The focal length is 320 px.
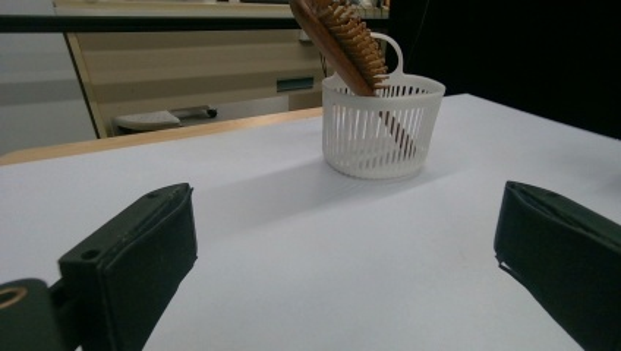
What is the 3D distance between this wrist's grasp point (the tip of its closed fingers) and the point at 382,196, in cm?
21.7

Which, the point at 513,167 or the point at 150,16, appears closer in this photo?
the point at 513,167

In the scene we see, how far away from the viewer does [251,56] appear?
4.754 ft

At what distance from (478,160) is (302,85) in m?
1.35

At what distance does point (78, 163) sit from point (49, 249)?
153mm

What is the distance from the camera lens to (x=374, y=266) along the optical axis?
0.768 ft

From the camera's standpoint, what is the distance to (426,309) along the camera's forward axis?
0.20 metres

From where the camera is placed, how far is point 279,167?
36.4 centimetres

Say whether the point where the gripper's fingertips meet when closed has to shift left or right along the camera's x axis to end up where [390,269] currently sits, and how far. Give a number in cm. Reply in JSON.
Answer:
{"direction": "right", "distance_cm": 4.8}

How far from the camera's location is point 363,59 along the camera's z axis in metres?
0.28

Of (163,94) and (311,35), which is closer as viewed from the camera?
(311,35)

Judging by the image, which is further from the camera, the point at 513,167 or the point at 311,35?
the point at 513,167

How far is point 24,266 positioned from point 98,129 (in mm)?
1263

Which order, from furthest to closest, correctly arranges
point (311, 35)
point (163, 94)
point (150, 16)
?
point (163, 94) → point (150, 16) → point (311, 35)

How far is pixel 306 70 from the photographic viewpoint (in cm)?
161.8

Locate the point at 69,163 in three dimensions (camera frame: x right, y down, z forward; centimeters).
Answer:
(-26.9, -1.4, 35.2)

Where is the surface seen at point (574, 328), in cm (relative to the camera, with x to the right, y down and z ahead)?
(5.8, 3.4, 6.9)

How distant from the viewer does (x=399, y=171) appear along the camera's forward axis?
0.35 metres

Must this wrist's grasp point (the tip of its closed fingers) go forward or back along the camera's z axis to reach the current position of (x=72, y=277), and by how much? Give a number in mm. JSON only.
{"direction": "back", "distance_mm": 57}

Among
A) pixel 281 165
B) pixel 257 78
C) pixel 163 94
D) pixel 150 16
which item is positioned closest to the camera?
pixel 281 165

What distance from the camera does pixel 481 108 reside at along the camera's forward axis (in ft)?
2.01

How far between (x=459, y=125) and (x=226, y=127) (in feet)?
1.26

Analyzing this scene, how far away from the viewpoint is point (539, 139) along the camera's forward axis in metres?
0.48

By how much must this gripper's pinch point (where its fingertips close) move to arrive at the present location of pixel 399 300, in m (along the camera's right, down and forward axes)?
(0.048, 0.076, 0.096)

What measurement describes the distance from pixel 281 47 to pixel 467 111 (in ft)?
3.65

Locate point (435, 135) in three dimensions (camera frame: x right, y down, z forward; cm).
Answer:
(19.0, -6.0, 47.6)

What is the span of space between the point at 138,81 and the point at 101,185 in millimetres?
1147
